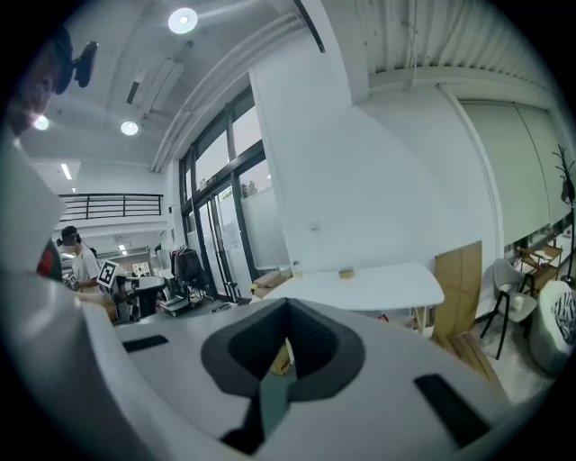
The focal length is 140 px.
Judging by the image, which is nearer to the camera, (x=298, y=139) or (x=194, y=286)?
(x=298, y=139)

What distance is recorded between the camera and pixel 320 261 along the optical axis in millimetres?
1408

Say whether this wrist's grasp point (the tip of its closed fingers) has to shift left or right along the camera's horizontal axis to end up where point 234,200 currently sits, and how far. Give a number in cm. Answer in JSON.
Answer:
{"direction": "left", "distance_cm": 96.7}

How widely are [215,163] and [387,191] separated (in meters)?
3.412

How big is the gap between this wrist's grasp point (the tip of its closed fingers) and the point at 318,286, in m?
1.067

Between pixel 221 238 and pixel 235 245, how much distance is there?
0.469 metres

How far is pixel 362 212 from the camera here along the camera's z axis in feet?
3.863

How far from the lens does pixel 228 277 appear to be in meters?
2.691

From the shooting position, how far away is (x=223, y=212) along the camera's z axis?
8.770 feet

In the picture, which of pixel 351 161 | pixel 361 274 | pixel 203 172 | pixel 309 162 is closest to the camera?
pixel 361 274

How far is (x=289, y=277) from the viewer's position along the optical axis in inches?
63.12

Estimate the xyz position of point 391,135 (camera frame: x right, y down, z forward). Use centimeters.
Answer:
(100.3, -91.7, 96.0)

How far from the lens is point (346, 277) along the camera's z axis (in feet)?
3.392

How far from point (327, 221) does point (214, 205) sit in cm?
253.8

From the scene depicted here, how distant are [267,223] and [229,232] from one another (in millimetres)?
974

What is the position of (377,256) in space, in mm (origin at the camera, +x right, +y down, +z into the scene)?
(852, 246, 1132)

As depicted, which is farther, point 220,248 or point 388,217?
point 220,248

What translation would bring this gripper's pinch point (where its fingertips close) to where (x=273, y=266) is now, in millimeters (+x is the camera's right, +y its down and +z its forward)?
(-222, 527, 2030)

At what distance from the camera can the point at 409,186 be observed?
0.951 meters

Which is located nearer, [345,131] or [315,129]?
[345,131]

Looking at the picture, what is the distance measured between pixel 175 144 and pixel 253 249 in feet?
15.379

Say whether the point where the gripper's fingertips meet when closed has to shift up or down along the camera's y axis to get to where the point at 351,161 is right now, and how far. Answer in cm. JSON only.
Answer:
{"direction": "up", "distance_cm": 72.8}

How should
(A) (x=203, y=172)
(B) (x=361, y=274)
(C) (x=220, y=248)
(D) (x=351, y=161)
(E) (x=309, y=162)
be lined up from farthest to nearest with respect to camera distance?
(A) (x=203, y=172) → (C) (x=220, y=248) → (E) (x=309, y=162) → (D) (x=351, y=161) → (B) (x=361, y=274)

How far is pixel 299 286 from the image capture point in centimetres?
116.3

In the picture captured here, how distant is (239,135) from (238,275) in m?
2.892

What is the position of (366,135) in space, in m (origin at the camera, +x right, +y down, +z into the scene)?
(0.789, -0.942, 1.072)

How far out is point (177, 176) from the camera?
3827mm
